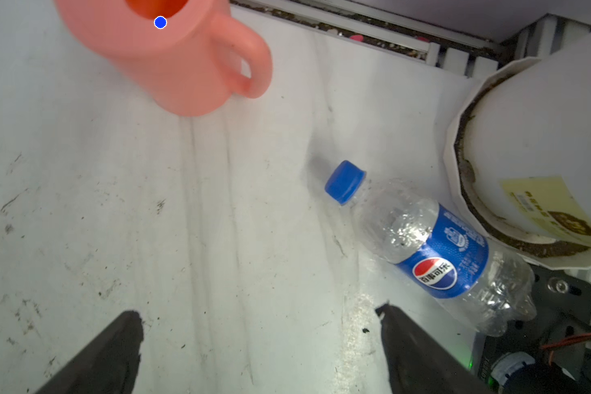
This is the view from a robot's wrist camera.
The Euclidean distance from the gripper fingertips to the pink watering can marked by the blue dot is 5.6 inches.
